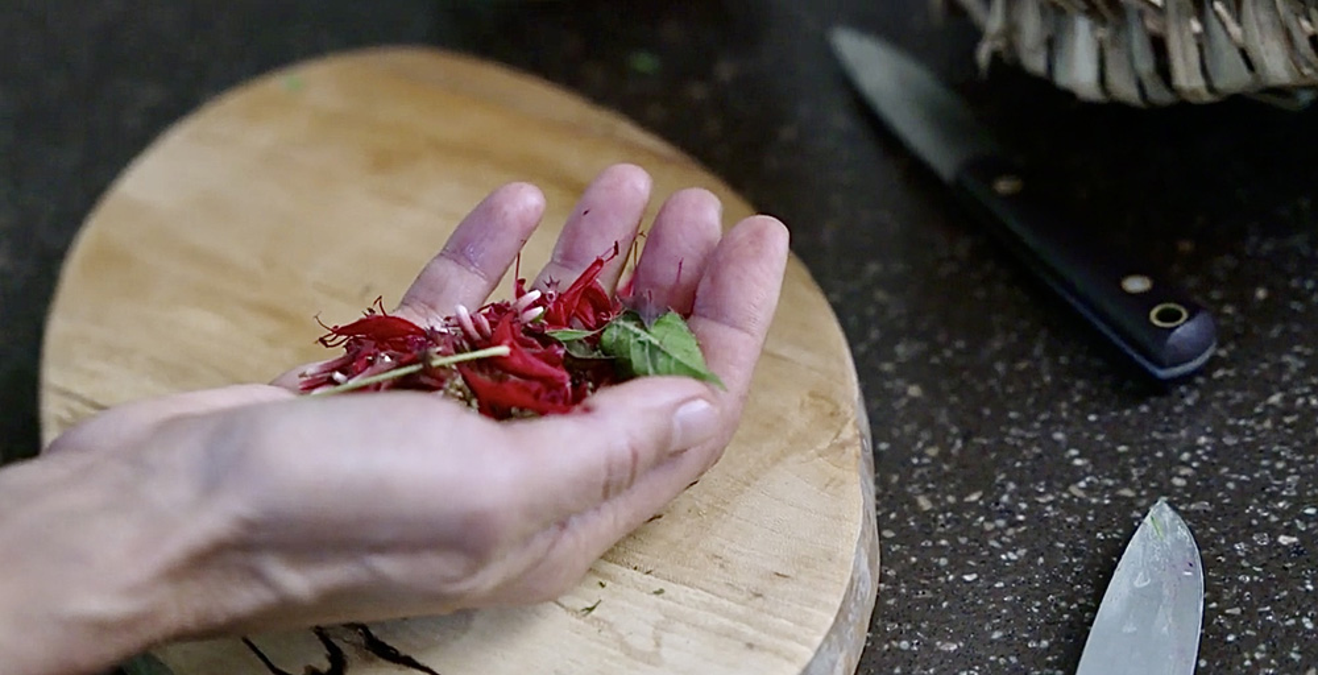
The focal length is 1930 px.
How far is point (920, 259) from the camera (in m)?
0.710
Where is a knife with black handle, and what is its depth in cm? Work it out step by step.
Pixel: (1028, 215)
Edges: (833, 33), (1197, 368)
Span in pixels = √((1197 - 833)² + (368 - 33)²) = 495 px
Physical span ≈ 17.4 cm
Distance = focal length × physical span / span in pixels = 1930 × 17.4 / 495 = 67.8 cm
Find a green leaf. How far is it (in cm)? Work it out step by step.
Pixel: (655, 347)
Edges: (604, 331), (721, 380)
Span in pixels = √((721 - 604)² + (380 - 331)²) = 127 px
Physical span ≈ 3.6 cm
Distance = focal length × physical span / span in pixels = 1930 × 3.6 / 127 = 54.7 cm
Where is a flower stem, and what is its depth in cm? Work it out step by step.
Pixel: (413, 368)
Edges: (310, 394), (505, 347)
Span in pixels = √((505 - 310)² + (394 - 347)²) = 201 px
Physical span ≈ 5.7 cm
Distance = focal length × physical span / span in pixels = 1930 × 5.7 / 201 = 54.7 cm
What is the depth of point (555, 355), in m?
0.559
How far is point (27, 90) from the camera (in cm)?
86.3
